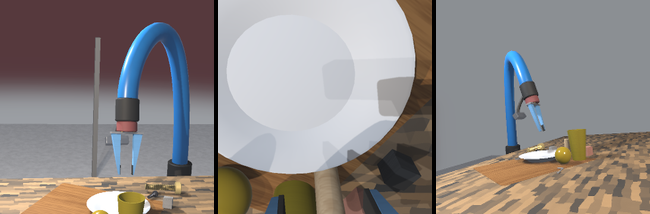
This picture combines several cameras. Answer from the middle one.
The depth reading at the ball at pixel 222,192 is nineteen centimetres.
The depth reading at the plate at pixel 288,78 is eighteen centimetres.
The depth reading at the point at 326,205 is nineteen centimetres.
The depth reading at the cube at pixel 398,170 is twenty-two centimetres.
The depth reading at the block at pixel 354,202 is twenty-six centimetres.
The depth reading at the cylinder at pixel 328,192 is twenty centimetres.
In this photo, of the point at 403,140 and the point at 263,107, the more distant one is the point at 403,140.
